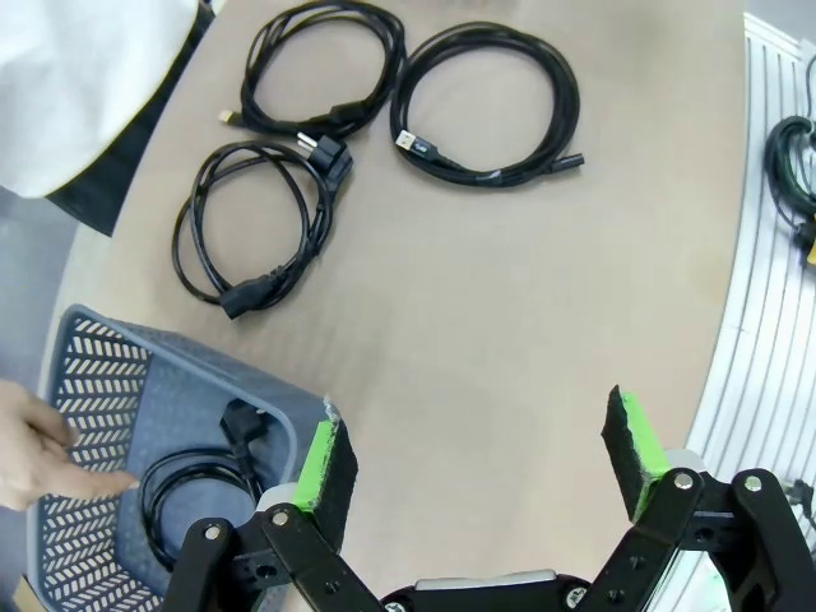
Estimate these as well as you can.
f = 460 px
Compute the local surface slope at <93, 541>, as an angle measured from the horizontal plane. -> 86°.
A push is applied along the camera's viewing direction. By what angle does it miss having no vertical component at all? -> 80°.
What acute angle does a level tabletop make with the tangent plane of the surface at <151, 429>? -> 1°.
